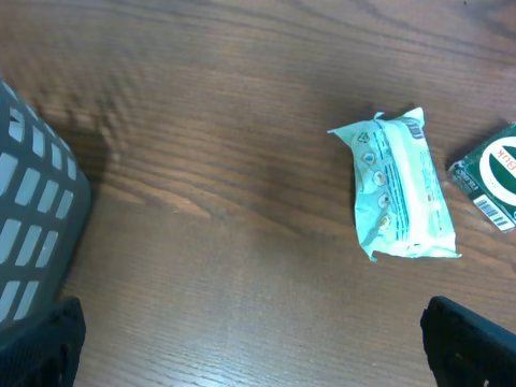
Q: From fingertips to the pale green packet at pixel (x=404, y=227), what's the distance in cm? A rough figure will do.
A: approx. 19 cm
Q: How far laterally do the gripper fingers have to travel to be aligned with the small green box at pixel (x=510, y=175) in cm? A rough figure will do.
A: right by 20 cm
Q: Report the depth value at the small green box. Give it in cm. A rough figure will do.
A: approx. 26 cm
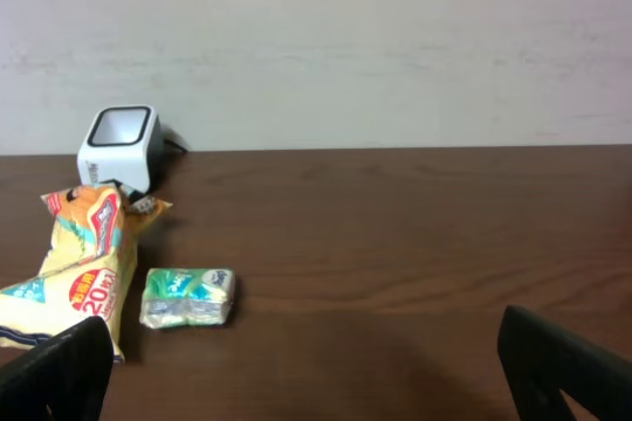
Q: From fingertips to the snack bag at pixel (x=15, y=316), what's the distance in cm? A rough figure will do.
A: approx. 26 cm
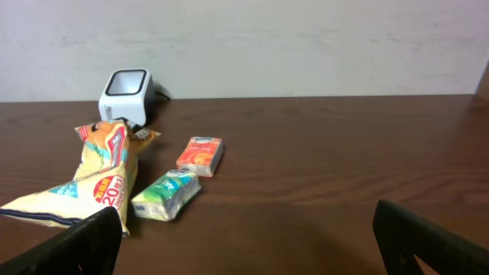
Q: From fingertips to the snack bag at pixel (x=58, y=206), what's the distance in cm? A rough figure will do.
A: approx. 26 cm
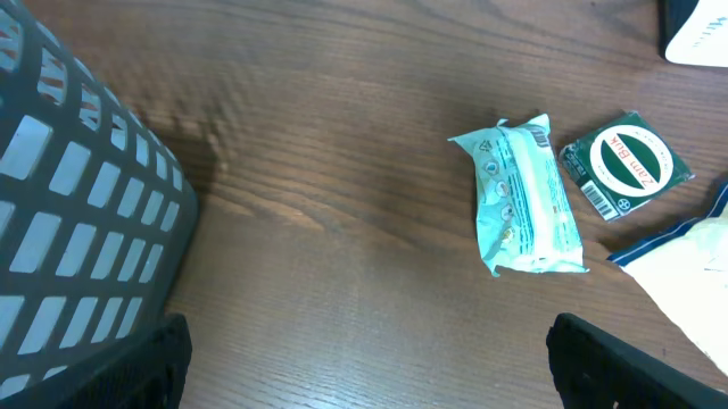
Q: From fingertips to the pale green packet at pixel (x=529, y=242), what's the distance in cm? A rough figure will do.
A: approx. 19 cm
